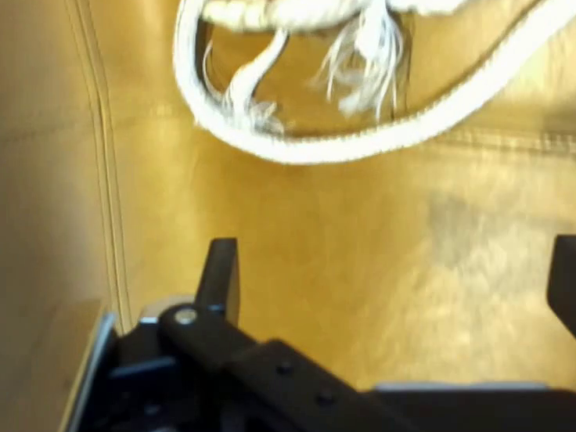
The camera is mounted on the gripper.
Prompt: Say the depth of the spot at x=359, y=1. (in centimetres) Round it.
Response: approx. 29 centimetres

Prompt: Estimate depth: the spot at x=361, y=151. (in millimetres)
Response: approx. 335 millimetres

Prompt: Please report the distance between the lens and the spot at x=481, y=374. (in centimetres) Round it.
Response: approx. 36 centimetres

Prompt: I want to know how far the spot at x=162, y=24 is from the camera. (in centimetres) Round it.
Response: approx. 36 centimetres

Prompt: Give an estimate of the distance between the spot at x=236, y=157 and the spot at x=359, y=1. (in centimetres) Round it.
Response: approx. 13 centimetres

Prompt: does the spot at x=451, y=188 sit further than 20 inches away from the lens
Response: no

